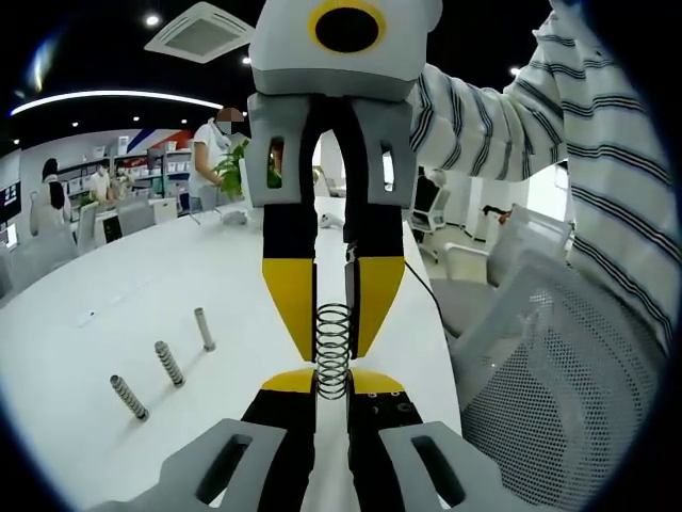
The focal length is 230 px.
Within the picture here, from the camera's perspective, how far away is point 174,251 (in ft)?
1.79

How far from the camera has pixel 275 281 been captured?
0.09 m

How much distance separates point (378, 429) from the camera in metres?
0.06

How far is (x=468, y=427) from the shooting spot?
174 millimetres

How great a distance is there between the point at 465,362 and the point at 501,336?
6.2cm

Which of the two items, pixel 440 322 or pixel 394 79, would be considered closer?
pixel 394 79

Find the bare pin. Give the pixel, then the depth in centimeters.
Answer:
[203,329], 22.3 centimeters

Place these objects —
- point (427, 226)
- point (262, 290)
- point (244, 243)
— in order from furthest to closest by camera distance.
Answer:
point (427, 226) > point (244, 243) > point (262, 290)

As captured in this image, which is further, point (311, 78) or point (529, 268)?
point (529, 268)

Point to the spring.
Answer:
[333, 350]

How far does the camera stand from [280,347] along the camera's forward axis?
0.26 meters

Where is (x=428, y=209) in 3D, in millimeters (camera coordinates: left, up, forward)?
(-1053, 641, 2354)

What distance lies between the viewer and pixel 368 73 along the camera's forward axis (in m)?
0.07

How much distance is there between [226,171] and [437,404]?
86.2 cm

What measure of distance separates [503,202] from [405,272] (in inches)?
169.28

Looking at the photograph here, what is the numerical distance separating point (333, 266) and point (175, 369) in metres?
0.38

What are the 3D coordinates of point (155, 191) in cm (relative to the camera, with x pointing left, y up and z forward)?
(327.2, 134.9, 293.9)

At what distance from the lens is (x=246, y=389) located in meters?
0.19

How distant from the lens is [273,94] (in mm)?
82
